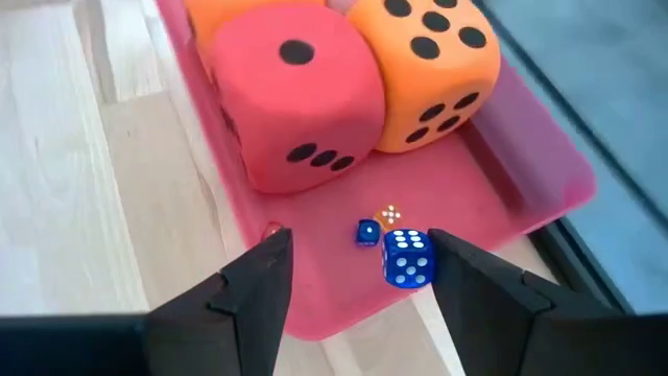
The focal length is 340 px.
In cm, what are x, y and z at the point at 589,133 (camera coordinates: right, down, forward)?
(110.2, -22.5, 144.4)

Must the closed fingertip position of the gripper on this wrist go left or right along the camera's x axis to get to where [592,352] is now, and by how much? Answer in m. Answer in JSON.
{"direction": "right", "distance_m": 0.026}

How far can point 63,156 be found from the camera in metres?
0.215

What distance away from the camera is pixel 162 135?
23.1 cm

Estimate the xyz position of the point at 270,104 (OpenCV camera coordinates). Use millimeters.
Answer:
(-28, -36, 154)

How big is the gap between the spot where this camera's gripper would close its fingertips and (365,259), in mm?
110

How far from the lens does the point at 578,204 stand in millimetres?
187

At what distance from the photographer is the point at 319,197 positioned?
22.5 cm

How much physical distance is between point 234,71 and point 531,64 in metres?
1.796

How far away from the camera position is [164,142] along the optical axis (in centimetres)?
22.9

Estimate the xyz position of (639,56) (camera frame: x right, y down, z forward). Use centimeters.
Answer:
(155.7, -65.2, 171.1)

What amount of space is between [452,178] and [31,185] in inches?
10.76

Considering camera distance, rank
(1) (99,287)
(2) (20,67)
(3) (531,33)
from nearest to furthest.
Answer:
(1) (99,287) < (2) (20,67) < (3) (531,33)

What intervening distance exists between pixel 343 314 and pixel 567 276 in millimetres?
151

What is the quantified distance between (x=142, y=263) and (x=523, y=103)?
0.827 ft

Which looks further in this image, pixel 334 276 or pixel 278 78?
pixel 334 276

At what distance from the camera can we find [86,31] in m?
0.256

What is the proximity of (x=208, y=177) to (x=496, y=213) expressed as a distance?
20.0 cm

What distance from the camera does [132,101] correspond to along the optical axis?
23.8cm

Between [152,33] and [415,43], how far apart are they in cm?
20.8

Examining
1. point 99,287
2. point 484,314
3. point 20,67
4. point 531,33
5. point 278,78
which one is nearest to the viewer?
point 484,314

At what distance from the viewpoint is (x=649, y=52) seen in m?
1.734

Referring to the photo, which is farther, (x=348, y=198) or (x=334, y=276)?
(x=348, y=198)

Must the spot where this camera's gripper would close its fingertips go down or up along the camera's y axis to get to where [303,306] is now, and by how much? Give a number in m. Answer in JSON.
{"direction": "down", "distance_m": 0.052}

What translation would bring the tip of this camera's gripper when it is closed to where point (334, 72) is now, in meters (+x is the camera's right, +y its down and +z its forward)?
(-0.010, -0.074, 0.056)

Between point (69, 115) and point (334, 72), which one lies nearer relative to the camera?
point (334, 72)

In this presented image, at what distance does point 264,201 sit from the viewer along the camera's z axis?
21.9 cm
